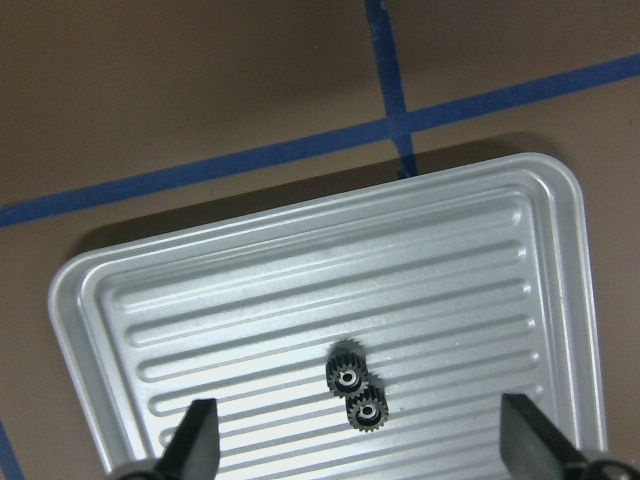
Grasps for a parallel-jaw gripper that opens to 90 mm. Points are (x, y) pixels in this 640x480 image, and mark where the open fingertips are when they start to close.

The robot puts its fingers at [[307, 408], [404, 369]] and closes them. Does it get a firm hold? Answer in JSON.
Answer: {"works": true}

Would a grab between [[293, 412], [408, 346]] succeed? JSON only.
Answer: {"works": true}

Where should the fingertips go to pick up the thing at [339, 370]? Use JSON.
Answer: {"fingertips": [[319, 410], [393, 369]]}

